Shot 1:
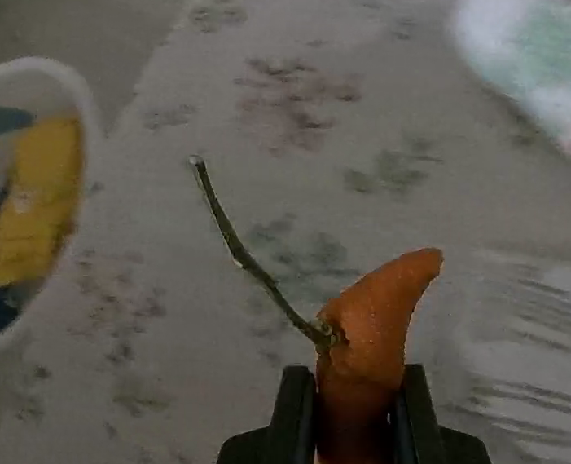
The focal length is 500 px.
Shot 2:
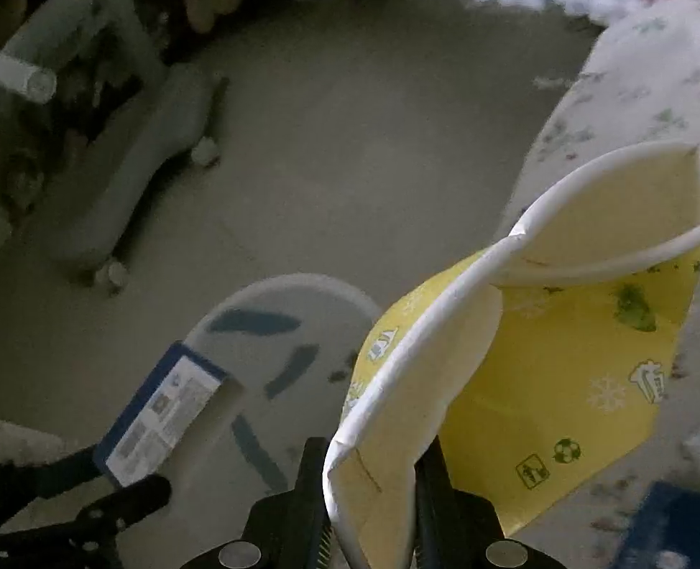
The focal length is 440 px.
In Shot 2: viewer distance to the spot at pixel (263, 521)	84 mm
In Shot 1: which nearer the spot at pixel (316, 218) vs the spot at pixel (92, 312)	the spot at pixel (316, 218)
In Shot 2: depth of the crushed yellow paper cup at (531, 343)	109 mm
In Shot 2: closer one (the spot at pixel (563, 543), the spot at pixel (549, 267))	the spot at pixel (549, 267)
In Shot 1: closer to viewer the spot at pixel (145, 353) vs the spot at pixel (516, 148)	the spot at pixel (516, 148)
